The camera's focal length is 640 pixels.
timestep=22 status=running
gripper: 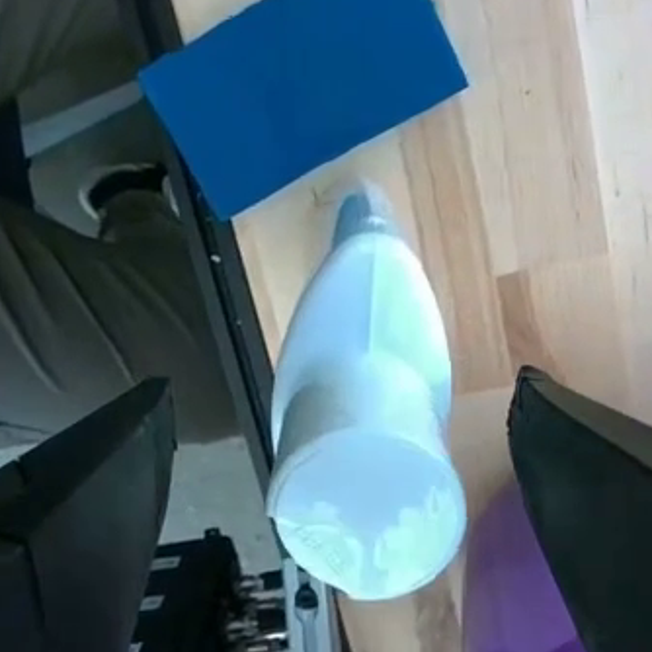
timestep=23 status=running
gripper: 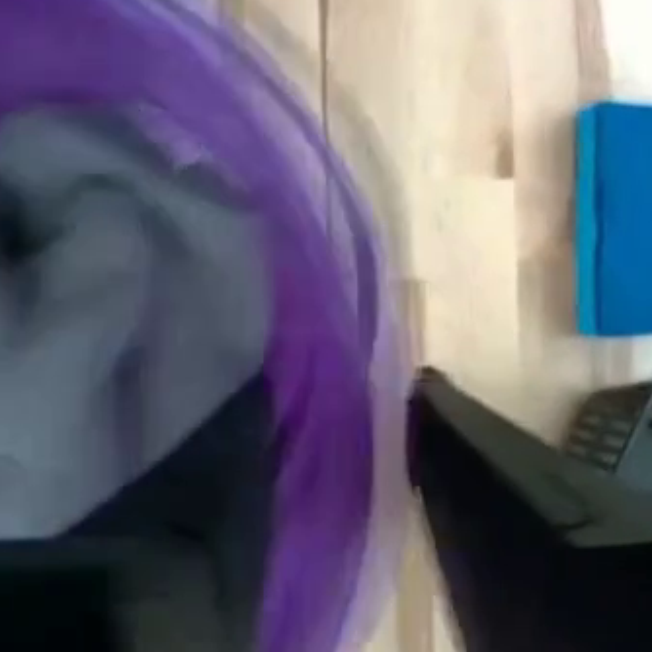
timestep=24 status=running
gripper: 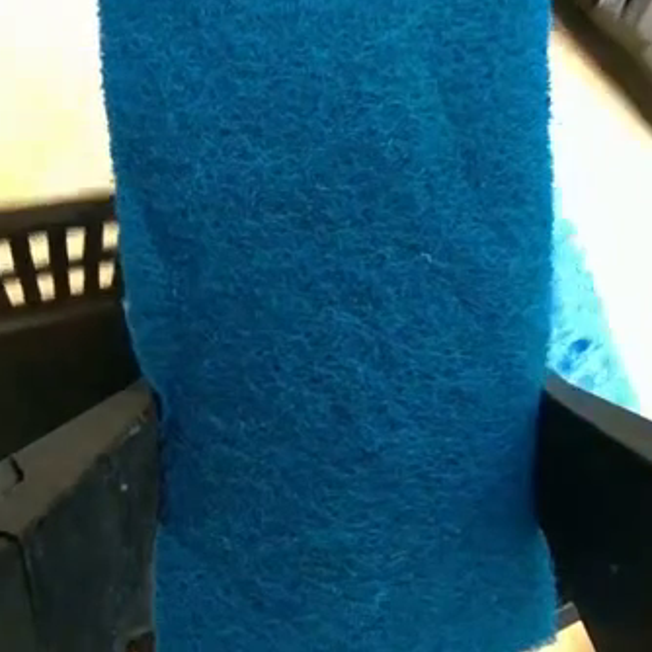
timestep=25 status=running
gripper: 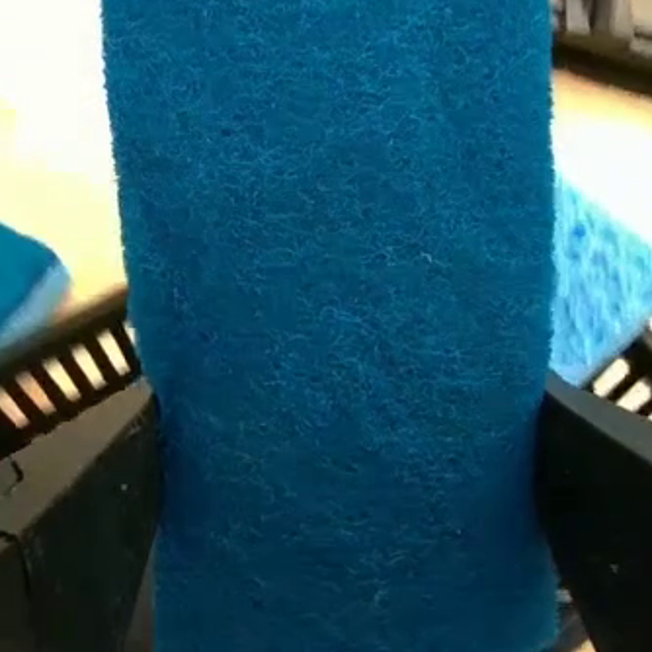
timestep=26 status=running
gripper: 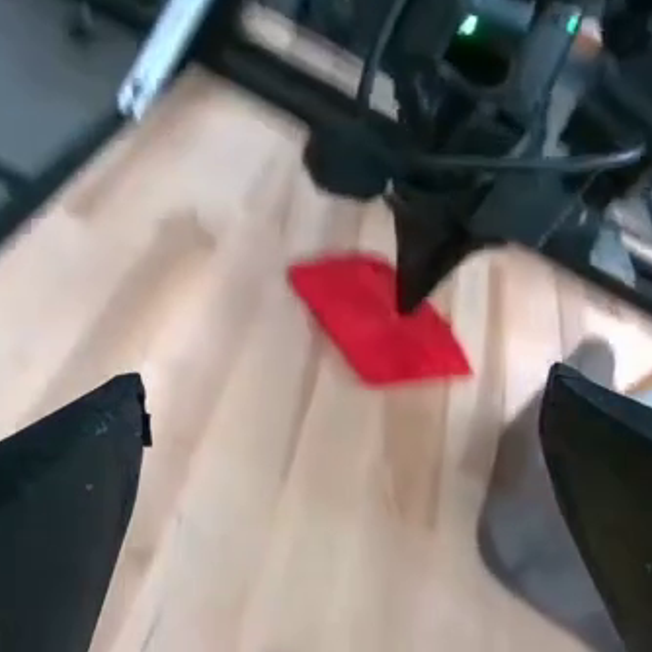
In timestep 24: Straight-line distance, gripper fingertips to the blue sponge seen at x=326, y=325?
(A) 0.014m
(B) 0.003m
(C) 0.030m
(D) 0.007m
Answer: C
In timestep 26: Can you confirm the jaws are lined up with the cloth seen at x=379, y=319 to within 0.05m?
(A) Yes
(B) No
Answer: B
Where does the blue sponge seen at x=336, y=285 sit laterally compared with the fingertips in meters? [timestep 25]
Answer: 0.005m to the left
